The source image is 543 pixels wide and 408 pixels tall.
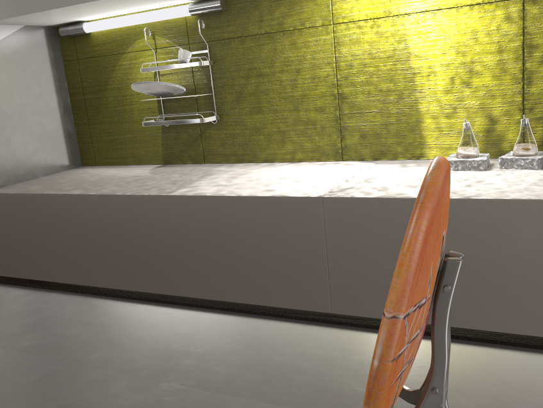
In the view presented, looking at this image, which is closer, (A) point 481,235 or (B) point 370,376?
(B) point 370,376

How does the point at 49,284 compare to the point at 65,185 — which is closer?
the point at 49,284

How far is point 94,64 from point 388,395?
6.78ft

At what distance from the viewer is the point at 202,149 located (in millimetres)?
2015

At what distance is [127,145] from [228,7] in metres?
0.67

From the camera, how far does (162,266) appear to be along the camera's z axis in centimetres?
162

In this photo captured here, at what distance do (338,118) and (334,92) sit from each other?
0.26 ft

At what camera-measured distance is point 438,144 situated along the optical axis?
1.64 metres

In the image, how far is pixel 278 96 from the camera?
5.99 ft

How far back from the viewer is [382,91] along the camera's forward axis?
167 cm

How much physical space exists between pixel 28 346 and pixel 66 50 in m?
1.83

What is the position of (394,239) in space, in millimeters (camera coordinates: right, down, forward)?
(278, 80, 1279)

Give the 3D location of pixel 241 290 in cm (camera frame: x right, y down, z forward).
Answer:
(-8, 23, 151)

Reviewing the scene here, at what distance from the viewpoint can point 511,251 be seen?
3.83ft

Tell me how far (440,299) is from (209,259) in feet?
3.99

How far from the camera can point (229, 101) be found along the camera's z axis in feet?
6.28

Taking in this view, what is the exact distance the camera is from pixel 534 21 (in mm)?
1452

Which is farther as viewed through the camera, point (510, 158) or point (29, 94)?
point (29, 94)

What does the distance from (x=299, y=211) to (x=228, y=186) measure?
285 millimetres

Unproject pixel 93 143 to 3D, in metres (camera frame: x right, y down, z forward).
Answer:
(-0.70, -0.24, 2.24)

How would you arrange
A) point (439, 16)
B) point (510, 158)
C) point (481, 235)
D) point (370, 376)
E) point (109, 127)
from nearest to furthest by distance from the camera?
point (370, 376) < point (481, 235) < point (510, 158) < point (439, 16) < point (109, 127)

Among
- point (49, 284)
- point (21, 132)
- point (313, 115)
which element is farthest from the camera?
point (21, 132)

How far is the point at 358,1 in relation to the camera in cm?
164
